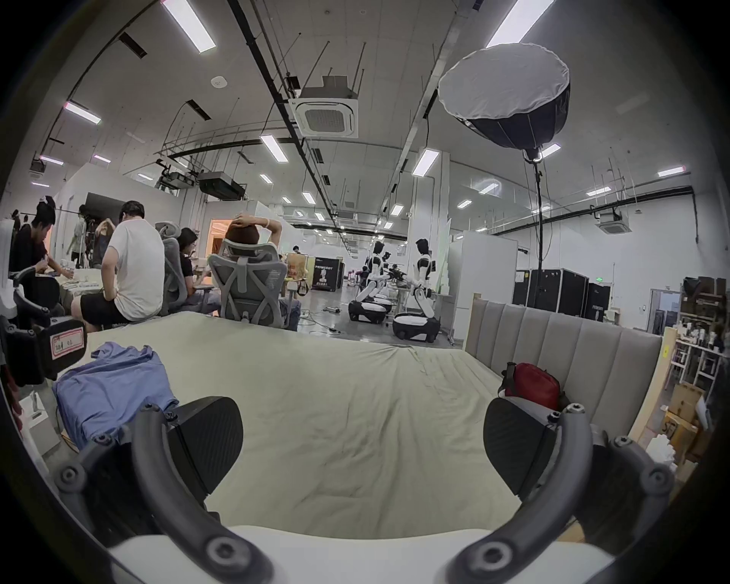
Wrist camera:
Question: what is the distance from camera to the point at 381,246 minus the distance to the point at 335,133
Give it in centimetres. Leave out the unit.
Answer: 109

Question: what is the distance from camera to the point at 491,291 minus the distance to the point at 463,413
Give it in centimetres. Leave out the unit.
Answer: 244

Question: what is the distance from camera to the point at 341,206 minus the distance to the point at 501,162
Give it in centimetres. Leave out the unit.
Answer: 320

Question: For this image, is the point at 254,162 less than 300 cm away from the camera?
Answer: Nope.

